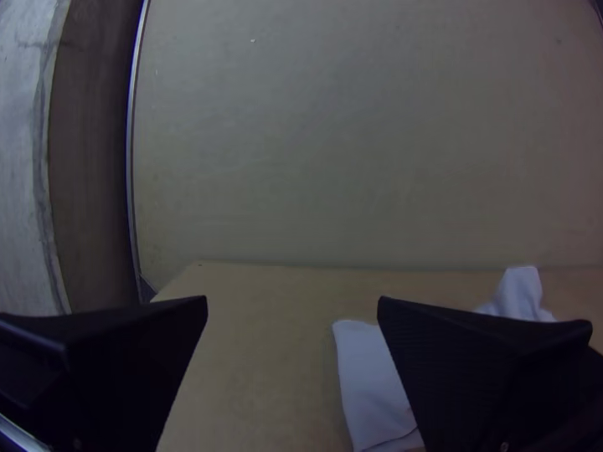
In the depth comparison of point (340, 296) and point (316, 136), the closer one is point (340, 296).
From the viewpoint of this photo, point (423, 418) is 3 in away.
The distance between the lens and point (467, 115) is 20 in.
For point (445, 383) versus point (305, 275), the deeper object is point (305, 275).
